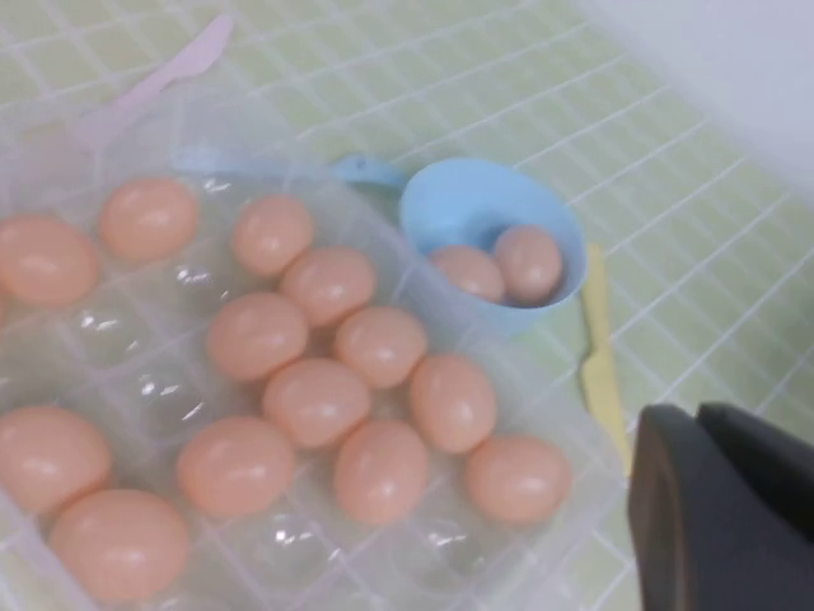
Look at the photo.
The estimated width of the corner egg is 5cm.
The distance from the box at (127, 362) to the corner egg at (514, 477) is 20cm.
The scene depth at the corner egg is 38cm.
